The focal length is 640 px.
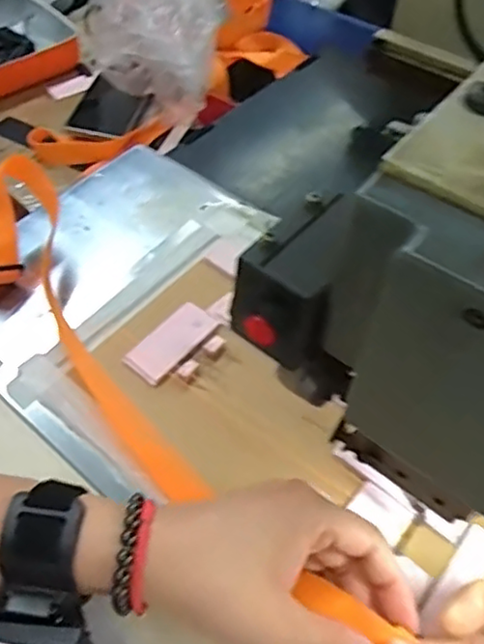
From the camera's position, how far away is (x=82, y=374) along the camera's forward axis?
43.0 cm

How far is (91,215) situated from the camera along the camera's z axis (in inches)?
20.50

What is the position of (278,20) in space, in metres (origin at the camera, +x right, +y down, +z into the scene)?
(0.048, -0.400, 0.826)

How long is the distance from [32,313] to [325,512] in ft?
0.836

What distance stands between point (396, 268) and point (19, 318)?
1.062 feet

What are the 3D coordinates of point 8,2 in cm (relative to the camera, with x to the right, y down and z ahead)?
(-34.0, -46.7, 86.1)

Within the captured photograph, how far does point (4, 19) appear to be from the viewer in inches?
33.90

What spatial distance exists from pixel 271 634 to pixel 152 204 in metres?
0.346

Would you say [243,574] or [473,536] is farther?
[473,536]

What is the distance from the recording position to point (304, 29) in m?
0.802

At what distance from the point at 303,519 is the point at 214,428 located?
0.124 metres

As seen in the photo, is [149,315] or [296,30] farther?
[296,30]

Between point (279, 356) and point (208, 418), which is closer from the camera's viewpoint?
point (279, 356)

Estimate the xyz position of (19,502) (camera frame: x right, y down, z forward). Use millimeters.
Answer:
(-104, 84, 296)

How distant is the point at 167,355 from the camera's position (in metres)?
0.441

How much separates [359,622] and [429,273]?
20.3cm

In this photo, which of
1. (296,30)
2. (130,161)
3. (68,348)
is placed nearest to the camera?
(68,348)

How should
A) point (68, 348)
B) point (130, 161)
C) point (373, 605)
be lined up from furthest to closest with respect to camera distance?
point (130, 161) > point (68, 348) > point (373, 605)

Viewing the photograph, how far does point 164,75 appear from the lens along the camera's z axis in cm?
75.1

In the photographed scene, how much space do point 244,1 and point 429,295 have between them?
0.777 meters

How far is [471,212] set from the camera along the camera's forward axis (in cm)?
21.3

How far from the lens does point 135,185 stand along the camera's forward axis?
544 mm

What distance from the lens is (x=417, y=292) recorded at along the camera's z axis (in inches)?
8.26
